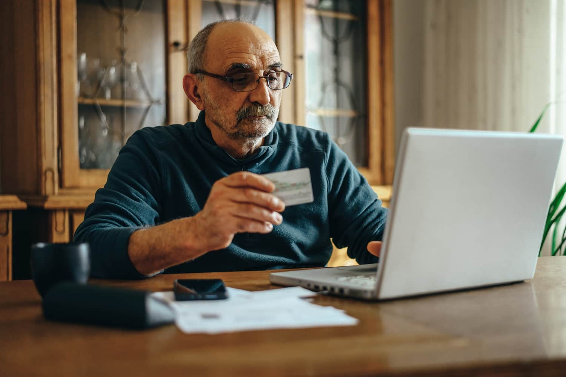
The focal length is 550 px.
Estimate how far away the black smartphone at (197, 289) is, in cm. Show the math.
Edge pixels: (173, 290), (226, 289)
Actual size across the view: about 8.3 cm
Size in the image = sqrt((226 - 173)^2 + (290 - 289)^2) = 53 px
Depth = focal length * actual size / size in the image = 550 * 8.3 / 53 = 86.1 cm
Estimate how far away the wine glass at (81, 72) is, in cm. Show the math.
Edge pixels: (82, 52), (82, 96)
Actual size across the view: about 18.9 cm
Size in the image = 96 - 52 = 44 px
Depth = focal length * actual size / size in the image = 550 * 18.9 / 44 = 236.2 cm
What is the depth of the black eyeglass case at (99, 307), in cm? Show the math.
Edge pixels: (42, 299), (174, 314)
Actual size across the view: about 16.5 cm
Size in the image = sqrt((174 - 42)^2 + (314 - 299)^2) = 133 px
Depth = focal length * actual size / size in the image = 550 * 16.5 / 133 = 68.2 cm
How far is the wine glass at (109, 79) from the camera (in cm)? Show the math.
Edge pixels: (114, 63), (105, 99)
Actual size across the view: about 16.5 cm
Size in the image = sqrt((114 - 105)^2 + (99 - 63)^2) = 37 px
Depth = focal length * actual size / size in the image = 550 * 16.5 / 37 = 245.3 cm
